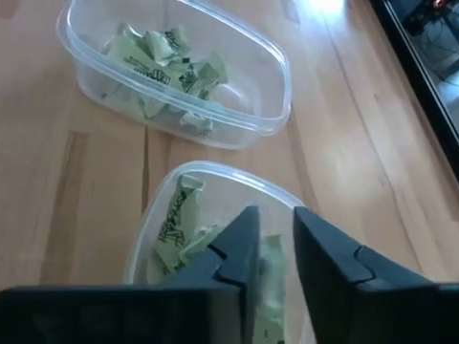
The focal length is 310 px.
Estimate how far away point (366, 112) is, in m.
0.351
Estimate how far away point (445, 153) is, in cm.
38.9
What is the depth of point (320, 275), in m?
0.080
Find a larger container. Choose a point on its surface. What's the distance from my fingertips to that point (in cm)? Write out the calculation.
Where the fingertips would meet: pixel (285, 223), depth ~ 10.9 cm
Larger container: pixel (258, 55), depth ~ 25.1 cm
Ahead = object depth - fingertip depth = 25.1 - 10.9 = 14.2 cm
Right of the fingertips ~ -0.7 cm
Down from the fingertips ~ -11.0 cm
Straight-line distance = sqrt(ahead**2 + right**2 + down**2) = sqrt(14.2**2 + (-0.7)**2 + (-11.0)**2) = 18.0 cm
